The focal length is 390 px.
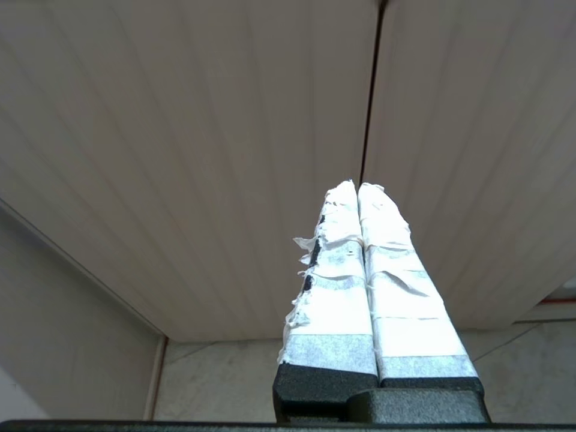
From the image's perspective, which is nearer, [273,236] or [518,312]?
[273,236]

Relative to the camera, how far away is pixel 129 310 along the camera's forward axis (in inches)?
32.12

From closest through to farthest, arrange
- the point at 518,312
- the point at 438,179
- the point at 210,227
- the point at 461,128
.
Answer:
the point at 461,128 → the point at 438,179 → the point at 210,227 → the point at 518,312

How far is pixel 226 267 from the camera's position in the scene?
0.616 m

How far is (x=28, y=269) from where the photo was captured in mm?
582

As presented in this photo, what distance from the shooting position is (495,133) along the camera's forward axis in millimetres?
364

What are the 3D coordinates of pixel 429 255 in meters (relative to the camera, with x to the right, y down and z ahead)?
(0.218, 0.061, 0.583)

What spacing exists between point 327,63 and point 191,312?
616 mm

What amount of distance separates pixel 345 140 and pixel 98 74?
0.705 feet

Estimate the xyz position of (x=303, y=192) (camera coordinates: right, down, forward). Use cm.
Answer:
(1.9, -2.6, 44.9)

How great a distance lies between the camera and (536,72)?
11.98 inches

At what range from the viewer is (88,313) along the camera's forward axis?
2.366 feet

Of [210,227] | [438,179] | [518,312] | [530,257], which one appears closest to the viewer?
[438,179]

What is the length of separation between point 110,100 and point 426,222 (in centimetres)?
38.5

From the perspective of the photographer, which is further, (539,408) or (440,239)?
(539,408)

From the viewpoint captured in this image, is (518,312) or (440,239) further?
(518,312)

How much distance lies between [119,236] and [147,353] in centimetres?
51.2

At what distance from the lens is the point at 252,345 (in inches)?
39.53

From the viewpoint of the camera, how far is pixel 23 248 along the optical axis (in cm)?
57.0

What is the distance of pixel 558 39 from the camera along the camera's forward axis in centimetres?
27.9

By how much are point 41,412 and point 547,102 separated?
755mm

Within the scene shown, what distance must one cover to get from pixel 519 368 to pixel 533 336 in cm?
10.1

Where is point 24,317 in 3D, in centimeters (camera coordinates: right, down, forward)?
(-36.7, 14.3, 57.6)
